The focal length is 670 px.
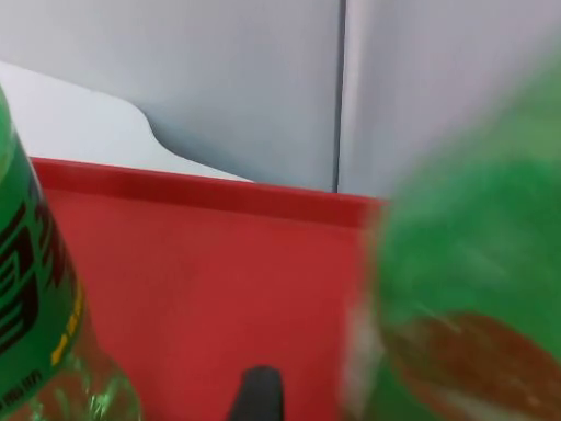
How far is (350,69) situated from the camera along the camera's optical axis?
30.9 centimetres

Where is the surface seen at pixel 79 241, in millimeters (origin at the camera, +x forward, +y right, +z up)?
(340, -103, -16)

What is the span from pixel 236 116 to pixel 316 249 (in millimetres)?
92

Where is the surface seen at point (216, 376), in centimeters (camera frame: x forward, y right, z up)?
(28.6, -2.8, -7.2)

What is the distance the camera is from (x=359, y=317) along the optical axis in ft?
1.002

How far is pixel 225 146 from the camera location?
0.392m

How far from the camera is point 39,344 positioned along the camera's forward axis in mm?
164

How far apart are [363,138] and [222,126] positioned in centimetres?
8.8

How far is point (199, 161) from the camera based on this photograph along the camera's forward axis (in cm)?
41.3

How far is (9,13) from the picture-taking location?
0.407 metres

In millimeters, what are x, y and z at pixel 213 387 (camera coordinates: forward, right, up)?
(282, -29, -76)

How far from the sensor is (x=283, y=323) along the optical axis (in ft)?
0.995

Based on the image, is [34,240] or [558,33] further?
[558,33]

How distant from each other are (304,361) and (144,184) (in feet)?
0.445

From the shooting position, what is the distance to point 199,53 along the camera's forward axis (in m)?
0.353

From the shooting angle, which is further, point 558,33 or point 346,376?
point 346,376

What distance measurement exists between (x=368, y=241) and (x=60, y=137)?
0.655ft

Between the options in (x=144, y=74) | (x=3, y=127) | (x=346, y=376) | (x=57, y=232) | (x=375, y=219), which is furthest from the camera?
(x=144, y=74)

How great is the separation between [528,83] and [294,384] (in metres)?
0.157

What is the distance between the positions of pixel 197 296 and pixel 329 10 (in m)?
0.143

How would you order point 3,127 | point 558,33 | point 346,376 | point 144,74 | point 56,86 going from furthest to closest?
point 56,86, point 144,74, point 346,376, point 558,33, point 3,127

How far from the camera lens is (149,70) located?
381 millimetres

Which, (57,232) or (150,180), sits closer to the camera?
(57,232)
